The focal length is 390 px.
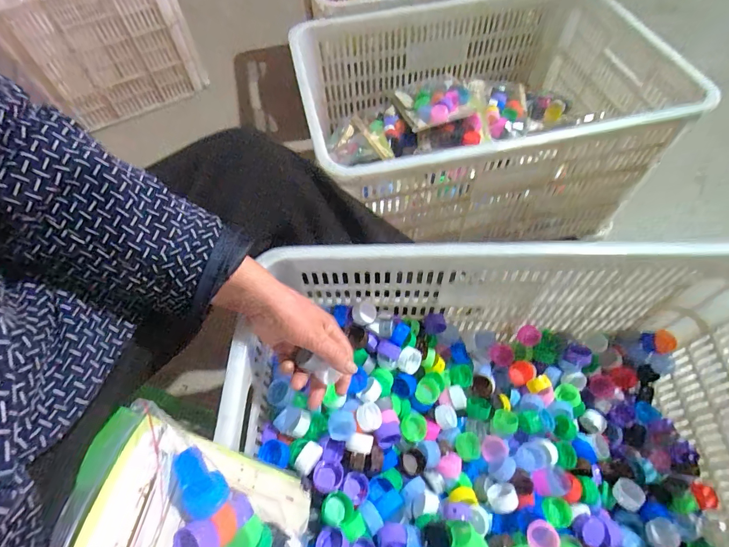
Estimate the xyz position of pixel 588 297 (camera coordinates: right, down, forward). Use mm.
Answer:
(305, 33, 542)

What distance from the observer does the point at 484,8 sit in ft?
2.46

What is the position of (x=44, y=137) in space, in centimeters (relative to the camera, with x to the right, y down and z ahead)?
(-23.6, -10.0, 28.3)

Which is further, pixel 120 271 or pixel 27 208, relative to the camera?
pixel 120 271

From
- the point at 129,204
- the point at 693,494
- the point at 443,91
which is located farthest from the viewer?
the point at 443,91

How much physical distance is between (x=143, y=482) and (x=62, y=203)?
0.22 m

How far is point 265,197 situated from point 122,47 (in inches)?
31.37

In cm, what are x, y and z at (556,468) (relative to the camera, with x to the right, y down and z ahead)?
(24.3, 24.8, 50.9)

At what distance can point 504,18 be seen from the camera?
2.646ft

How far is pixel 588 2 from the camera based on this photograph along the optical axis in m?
0.76

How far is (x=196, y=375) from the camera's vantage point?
699mm

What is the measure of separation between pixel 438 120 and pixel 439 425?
545 millimetres

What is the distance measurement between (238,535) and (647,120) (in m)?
0.70

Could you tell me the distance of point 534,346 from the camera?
2.019ft

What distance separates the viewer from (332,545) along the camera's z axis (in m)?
0.41

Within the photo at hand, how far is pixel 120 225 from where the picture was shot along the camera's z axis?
1.011ft

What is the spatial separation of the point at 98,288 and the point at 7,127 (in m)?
0.13

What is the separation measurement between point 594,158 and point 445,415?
463mm

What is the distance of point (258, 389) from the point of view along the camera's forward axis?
0.45m

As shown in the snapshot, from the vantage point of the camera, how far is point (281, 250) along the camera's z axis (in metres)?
0.46

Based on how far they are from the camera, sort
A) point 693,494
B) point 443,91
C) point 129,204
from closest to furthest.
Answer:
point 129,204
point 693,494
point 443,91

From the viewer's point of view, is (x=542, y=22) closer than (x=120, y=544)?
No

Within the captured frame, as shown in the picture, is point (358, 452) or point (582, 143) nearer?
point (358, 452)
